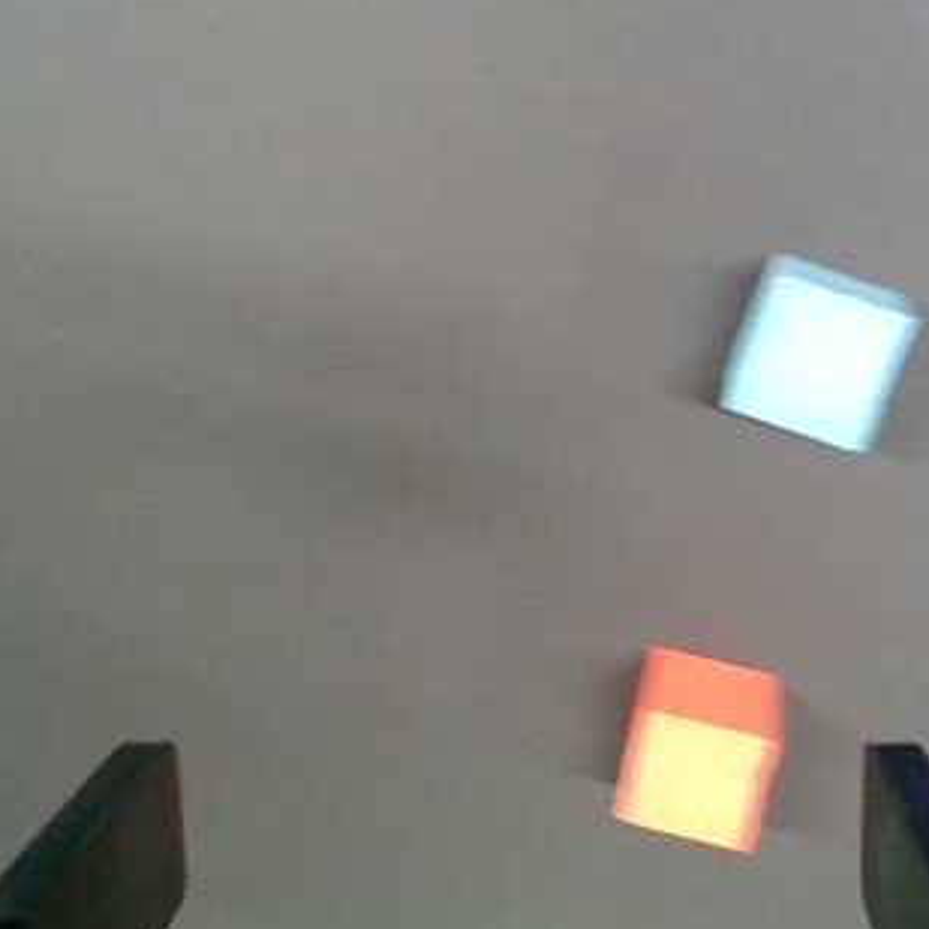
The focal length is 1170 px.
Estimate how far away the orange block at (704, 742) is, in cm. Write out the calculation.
Actual size: about 8.4 cm
Endpoints: (683, 834), (723, 661)
Size in pixels = sqrt((723 - 683)^2 + (834 - 661)^2) = 178 px
Depth = focal length * actual size / size in pixels = 1170 * 8.4 / 178 = 55.2 cm
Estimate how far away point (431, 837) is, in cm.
64.3
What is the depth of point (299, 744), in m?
0.640
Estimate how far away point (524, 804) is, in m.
0.629
